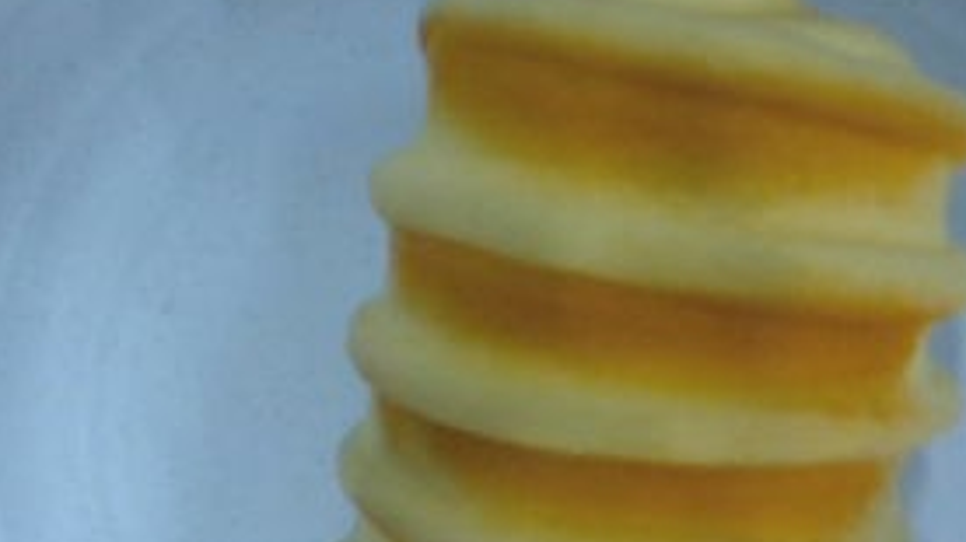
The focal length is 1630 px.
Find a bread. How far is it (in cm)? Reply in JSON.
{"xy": [638, 456], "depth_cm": 15.2}
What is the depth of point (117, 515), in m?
0.213
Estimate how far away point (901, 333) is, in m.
0.159
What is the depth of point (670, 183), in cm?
15.3
